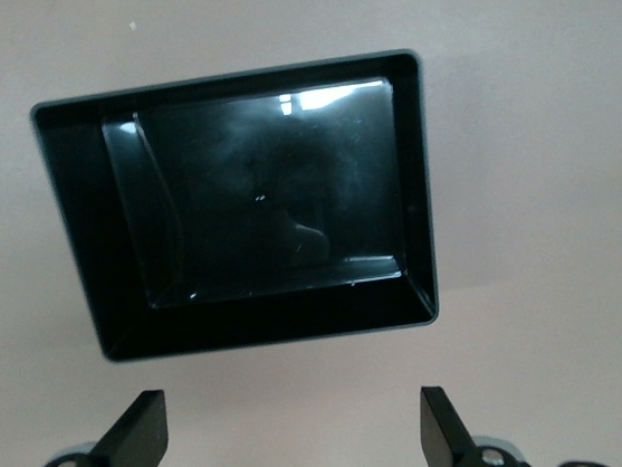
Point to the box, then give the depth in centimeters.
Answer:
[274, 314], 46.5 centimeters

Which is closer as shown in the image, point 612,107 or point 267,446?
point 612,107

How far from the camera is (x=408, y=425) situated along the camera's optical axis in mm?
550

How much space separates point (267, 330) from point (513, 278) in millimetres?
289

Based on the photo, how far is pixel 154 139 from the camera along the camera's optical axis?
468 mm

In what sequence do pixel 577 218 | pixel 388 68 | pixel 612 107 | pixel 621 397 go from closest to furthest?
1. pixel 388 68
2. pixel 612 107
3. pixel 577 218
4. pixel 621 397

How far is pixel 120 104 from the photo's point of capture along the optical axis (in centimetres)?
41.0

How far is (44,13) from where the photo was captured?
0.439m

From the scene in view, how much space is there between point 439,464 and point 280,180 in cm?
38.1

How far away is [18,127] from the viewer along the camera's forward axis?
1.540 ft

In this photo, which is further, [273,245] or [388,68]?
[273,245]

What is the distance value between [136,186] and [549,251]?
472 millimetres

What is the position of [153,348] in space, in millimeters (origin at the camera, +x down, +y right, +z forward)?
(116, -160, 440)

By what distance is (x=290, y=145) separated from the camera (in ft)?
1.525

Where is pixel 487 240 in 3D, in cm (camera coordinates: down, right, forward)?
(0.8, 20.1, 48.5)

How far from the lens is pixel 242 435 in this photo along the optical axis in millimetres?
560

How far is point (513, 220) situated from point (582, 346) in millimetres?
189

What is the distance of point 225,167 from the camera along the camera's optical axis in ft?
1.551
